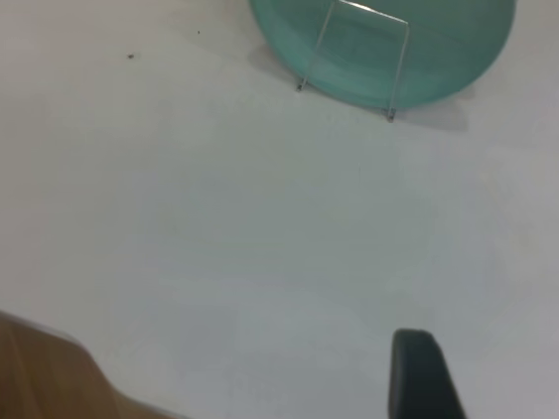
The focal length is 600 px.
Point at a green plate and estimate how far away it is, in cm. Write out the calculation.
Pixel: (443, 21)
Opposite edges: (272, 50), (501, 50)
Span in pixels = 501 − 272 = 229 px
Actual span ≈ 18.6 cm
Distance from the camera = focal length × actual span / span in pixels = 600 × 18.6 / 229 = 48.7 cm
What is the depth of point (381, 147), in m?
0.516
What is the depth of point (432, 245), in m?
0.479
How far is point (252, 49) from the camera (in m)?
0.552
